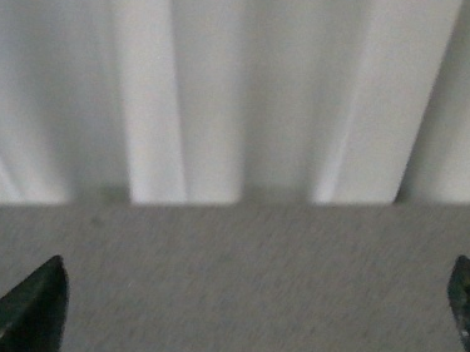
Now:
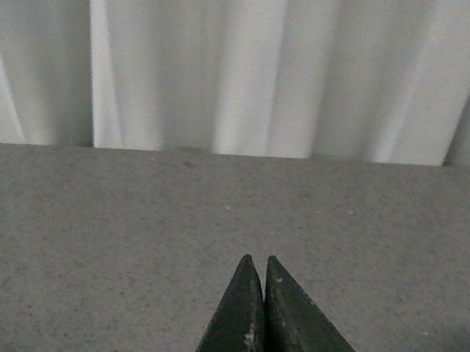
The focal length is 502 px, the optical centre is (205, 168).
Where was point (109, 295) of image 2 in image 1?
out of view
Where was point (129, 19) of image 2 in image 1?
out of view
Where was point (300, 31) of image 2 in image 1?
[203, 74]
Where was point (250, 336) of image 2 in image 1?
on the gripper
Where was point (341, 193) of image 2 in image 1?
[270, 253]
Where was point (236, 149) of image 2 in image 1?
[153, 199]
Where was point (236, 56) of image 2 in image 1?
[132, 104]
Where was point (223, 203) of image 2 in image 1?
[130, 277]
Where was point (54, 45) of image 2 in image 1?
out of view
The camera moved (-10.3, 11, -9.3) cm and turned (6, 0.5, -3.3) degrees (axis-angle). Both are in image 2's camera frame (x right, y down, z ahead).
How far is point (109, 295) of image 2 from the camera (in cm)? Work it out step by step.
In image 1: out of view, so can't triangulate
Estimated depth ~ 43.6 cm
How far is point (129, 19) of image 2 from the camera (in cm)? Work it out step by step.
In image 1: out of view, so can't triangulate
Estimated depth ~ 52.4 cm
